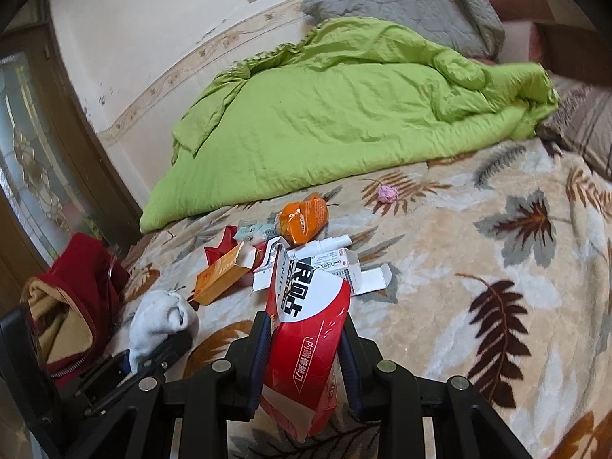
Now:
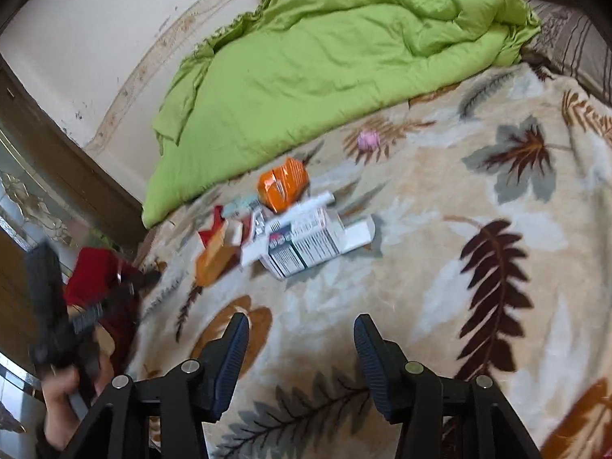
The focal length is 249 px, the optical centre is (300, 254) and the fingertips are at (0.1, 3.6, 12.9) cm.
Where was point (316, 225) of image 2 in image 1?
[338, 263]
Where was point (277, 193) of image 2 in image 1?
[299, 225]
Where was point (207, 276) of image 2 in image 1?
[208, 294]
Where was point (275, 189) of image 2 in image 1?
[297, 221]
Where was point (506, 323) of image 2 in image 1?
[507, 368]
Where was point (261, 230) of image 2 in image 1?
[275, 259]
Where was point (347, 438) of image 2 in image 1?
out of view
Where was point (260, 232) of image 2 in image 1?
[274, 260]
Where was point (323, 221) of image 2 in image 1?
[345, 260]
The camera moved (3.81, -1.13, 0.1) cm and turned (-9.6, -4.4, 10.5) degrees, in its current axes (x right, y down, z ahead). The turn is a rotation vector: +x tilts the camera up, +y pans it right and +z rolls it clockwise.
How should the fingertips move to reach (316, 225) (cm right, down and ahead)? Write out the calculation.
In image 1: (338, 263)
Lens distortion: small
Without the rotation = (338, 263) rotated by (9.6, 4.4, -10.5) degrees = (355, 212)
Shift in x = 355 − 316 = 39 px
Pixels from centre = 355 − 300 = 55 px
Depth = (focal length × move right − pixels from centre × move ahead) ÷ shift = (249 × 3.81 − 55 × 0.1) ÷ 39 = (948.69 − 5.5) ÷ 39 = 943.19 ÷ 39 = 24.2 cm
Right of the camera = (x − centre x) × depth ÷ focal length = (316 − 300) × 24.2 ÷ 249 = 1.6 cm
Down from the camera = (y − centre y) × depth ÷ focal length = (225 − 254) × 24.2 ÷ 249 = -2.8 cm
Offset = (right, down, depth) − fingertips = (1.6, -2.8, 24.2) − (0.1, 3.6, 12.9) = (1.5, -6.4, 11.3) cm
Between the fingers? no
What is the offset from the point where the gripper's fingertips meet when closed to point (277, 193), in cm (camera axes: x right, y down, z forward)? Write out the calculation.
In image 1: (299, 225)
Lens distortion: small
Without the rotation = (299, 225) rotated by (9.6, 4.4, -10.5) degrees = (309, 180)
Shift in x = 309 − 277 = 32 px
Pixels from centre = 309 − 300 = 9 px
Depth = (focal length × move right − pixels from centre × move ahead) ÷ shift = (249 × 3.81 − 9 × 0.1) ÷ 32 = (948.69 − 0.9) ÷ 32 = 947.79 ÷ 32 = 29.6 cm
Right of the camera ≈ -2.9 cm
Down from the camera ≈ -7.5 cm
Offset = (right, down, depth) − fingertips = (-2.9, -7.5, 29.6) − (0.1, 3.6, 12.9) = (-3.0, -11.1, 16.7) cm
Between the fingers? no
